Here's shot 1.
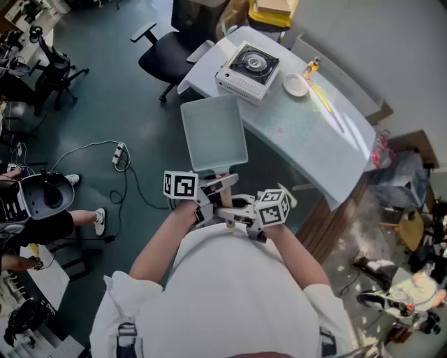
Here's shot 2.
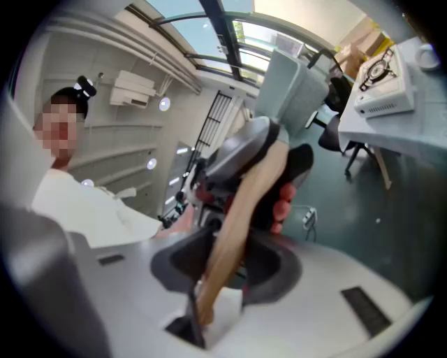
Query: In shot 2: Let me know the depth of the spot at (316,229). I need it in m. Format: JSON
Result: {"estimate_m": 0.82}
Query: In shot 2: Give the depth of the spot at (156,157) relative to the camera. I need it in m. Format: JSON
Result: {"estimate_m": 6.35}
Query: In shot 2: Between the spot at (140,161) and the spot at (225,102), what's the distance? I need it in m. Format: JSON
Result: {"estimate_m": 5.84}
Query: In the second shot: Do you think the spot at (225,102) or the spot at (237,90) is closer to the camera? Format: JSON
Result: {"estimate": "spot at (237,90)"}
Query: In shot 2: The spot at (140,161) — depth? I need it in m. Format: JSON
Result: {"estimate_m": 5.25}
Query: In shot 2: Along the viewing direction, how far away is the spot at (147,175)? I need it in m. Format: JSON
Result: {"estimate_m": 6.23}
